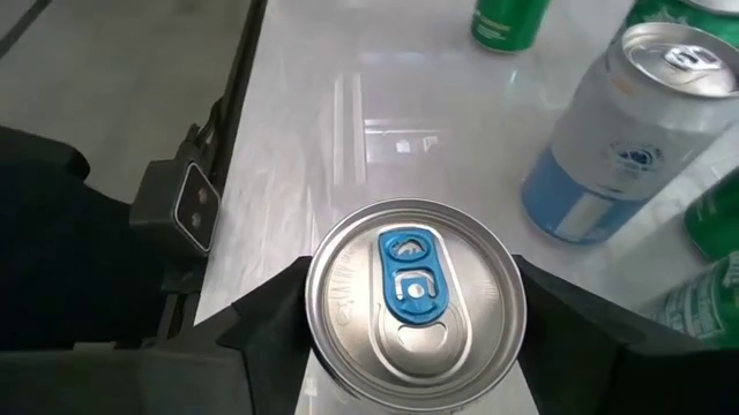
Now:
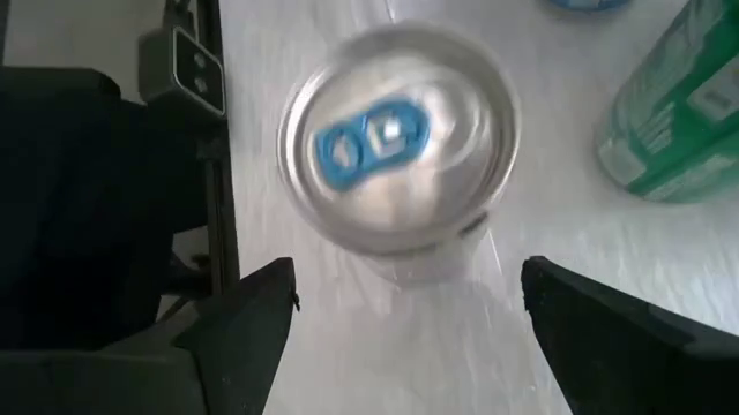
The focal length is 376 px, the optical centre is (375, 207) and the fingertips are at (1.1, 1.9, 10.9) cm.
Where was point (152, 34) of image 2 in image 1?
[164, 161]
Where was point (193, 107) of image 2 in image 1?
[180, 242]
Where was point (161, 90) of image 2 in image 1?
[153, 219]
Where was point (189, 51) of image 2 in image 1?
[196, 185]
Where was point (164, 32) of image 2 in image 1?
[178, 165]
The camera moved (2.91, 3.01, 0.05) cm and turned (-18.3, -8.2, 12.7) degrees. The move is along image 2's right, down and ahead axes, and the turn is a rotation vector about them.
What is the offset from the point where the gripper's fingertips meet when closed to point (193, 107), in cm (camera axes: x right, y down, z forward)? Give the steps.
Same point in image 1: (180, 242)
Lens distortion: small
Corrected for the turn = (180, 242) rotated by (18.3, 8.2, -12.7) degrees = (242, 157)
Disparity in y = 157 - 107 = 50 px
Pixels from centre = 157 - 207 = -50 px
Depth = (focal length × move down - pixels from centre × move ahead) / disparity = (376 × 3.01 - (-50) × 0.05) / 50 = (1131.76 - (-2.5)) / 50 = 1134.26 / 50 = 22.7 cm
Right of the camera = (x - centre x) × depth / focal length = (193 - 375) × 22.7 / 376 = -11.0 cm
Down from the camera = (y - centre y) × depth / focal length = (107 - 207) × 22.7 / 376 = -6.0 cm
From the fingertips = (right, down, depth) - fingertips = (-11.0, -6.0, 22.7) - (1.1, 1.9, 10.9) = (-12.1, -7.9, 11.8) cm
Would closing now pinch that exact spot? no
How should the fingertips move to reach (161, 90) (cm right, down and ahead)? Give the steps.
Same point in image 1: (153, 219)
Lens distortion: small
Corrected for the turn = (153, 219) rotated by (18.3, 8.2, -12.7) degrees = (211, 142)
Disparity in y = 142 - 90 = 52 px
Pixels from centre = 142 - 207 = -65 px
Depth = (focal length × move down - pixels from centre × move ahead) / disparity = (376 × 3.01 - (-65) × 0.05) / 52 = (1131.76 - (-3.25)) / 52 = 1135.01 / 52 = 21.8 cm
Right of the camera ≈ -12.6 cm
Down from the camera ≈ -6.9 cm
From the fingertips = (right, down, depth) - fingertips = (-12.6, -6.9, 21.8) - (1.1, 1.9, 10.9) = (-13.7, -8.8, 10.9) cm
Would closing now pinch that exact spot? no
